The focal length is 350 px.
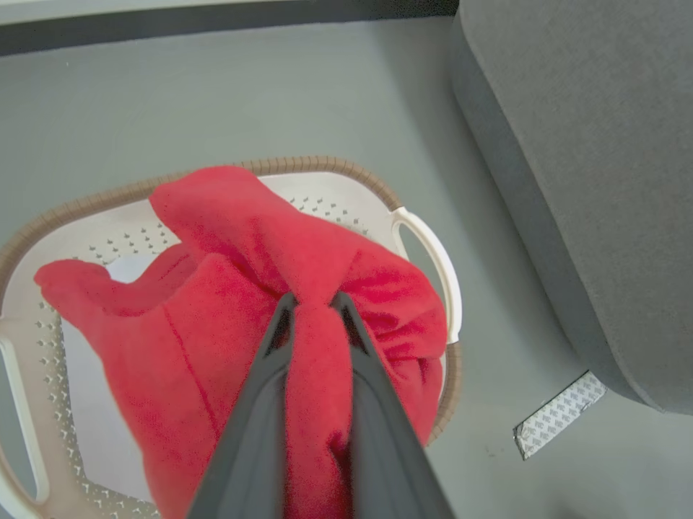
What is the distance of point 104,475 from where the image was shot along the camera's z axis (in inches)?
8.03

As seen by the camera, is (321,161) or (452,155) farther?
(452,155)

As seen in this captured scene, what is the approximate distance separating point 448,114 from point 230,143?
1.103ft

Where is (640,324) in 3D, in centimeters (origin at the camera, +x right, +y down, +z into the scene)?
(30.1, 6.7, 38.0)

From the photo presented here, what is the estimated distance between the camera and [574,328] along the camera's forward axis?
46.5 cm

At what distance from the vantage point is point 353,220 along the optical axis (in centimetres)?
33.1

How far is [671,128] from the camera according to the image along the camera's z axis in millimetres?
314

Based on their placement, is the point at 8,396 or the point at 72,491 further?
the point at 8,396

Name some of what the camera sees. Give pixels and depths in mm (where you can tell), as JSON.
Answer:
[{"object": "patterned white strip", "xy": [557, 414], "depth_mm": 495}, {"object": "red garment", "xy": [207, 347]}]

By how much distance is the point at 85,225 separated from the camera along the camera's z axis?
0.22 m

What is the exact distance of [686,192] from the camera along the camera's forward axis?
318mm

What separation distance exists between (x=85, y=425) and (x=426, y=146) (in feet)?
1.69

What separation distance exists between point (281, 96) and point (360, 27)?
0.627ft

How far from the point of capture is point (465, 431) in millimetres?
437

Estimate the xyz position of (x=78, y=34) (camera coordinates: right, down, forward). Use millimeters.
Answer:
(-302, -257, 366)

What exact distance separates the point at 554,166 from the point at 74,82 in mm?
544

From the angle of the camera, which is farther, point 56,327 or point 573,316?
point 573,316

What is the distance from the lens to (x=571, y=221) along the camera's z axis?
0.41 meters
